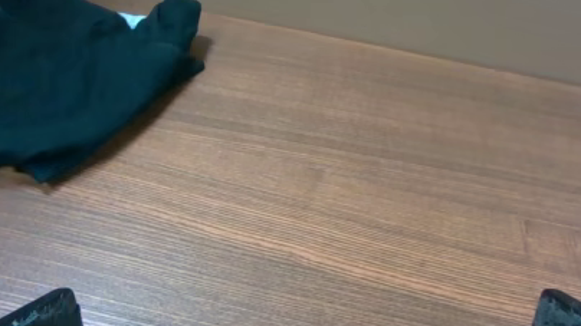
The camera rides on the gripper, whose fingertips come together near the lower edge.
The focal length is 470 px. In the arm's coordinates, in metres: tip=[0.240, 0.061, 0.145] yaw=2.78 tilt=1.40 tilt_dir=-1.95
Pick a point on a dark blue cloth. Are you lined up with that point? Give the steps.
Dark blue cloth: at (5, 72)
Where the gripper would land if lowered straight down: below the image
Error right in the image ≈ -0.265 m
Error up in the image ≈ 0.323 m
Image right, in the arm's axes = (cos(yaw), sin(yaw)) = (cos(2.78), sin(2.78)) = (-0.935, 0.354)
Image up, in the arm's axes = (-sin(yaw), cos(yaw)) = (-0.354, -0.935)
Move = error right · image right + error up · image up = -0.265 · (-0.935, 0.354) + 0.323 · (-0.354, -0.935) = (0.133, -0.396) m
New position = tip + move = (0.240, 0.061) + (0.133, -0.396) = (0.373, -0.335) m
Length of the move = √(0.133² + (-0.396)²) = 0.418 m
Lined up (within 0.02 m)? 0.418 ≥ 0.02, so no
